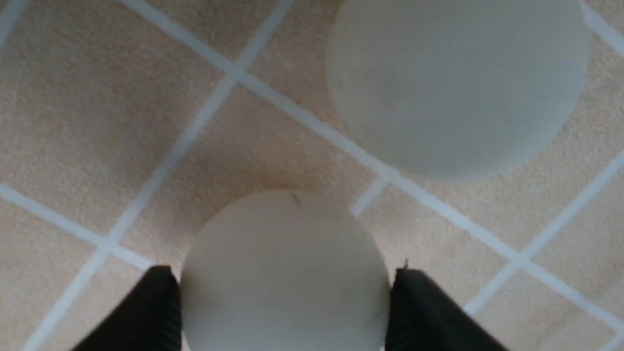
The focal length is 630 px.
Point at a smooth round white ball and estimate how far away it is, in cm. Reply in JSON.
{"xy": [285, 277], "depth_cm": 10.3}
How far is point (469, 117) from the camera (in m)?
0.09
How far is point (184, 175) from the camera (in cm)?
12.8
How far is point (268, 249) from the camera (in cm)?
10.5
